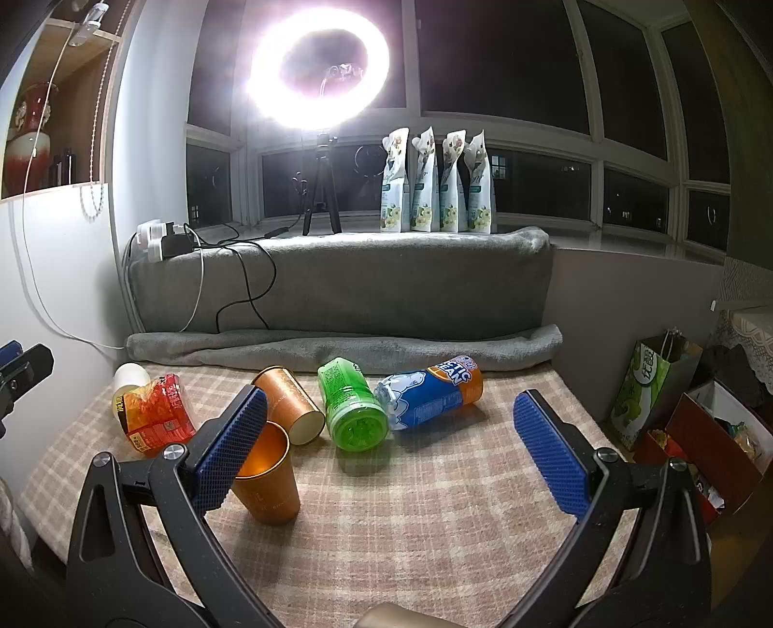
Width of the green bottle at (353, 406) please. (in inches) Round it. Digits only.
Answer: 2
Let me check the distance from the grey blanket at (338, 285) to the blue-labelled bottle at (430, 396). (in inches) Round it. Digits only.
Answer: 9
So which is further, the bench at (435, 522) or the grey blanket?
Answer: grey blanket
